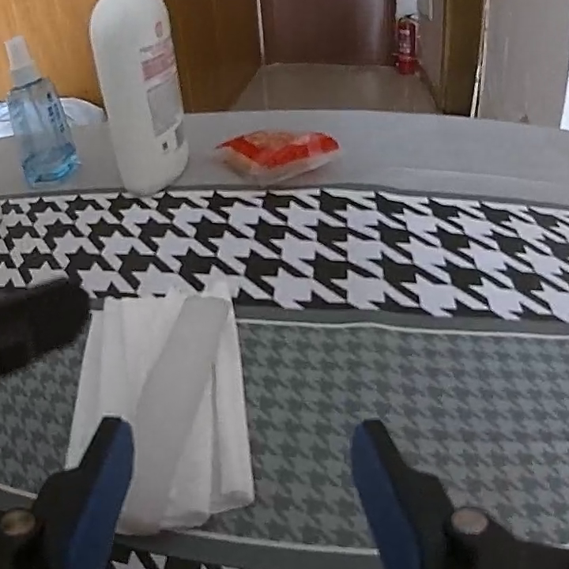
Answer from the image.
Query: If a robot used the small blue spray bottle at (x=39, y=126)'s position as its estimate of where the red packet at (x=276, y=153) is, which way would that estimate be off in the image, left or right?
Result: left
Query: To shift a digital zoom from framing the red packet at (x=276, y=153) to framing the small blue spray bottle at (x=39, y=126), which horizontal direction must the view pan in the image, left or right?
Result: left
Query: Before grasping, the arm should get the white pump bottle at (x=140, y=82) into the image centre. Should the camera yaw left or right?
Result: left
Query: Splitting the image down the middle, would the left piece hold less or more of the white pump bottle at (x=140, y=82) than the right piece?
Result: more
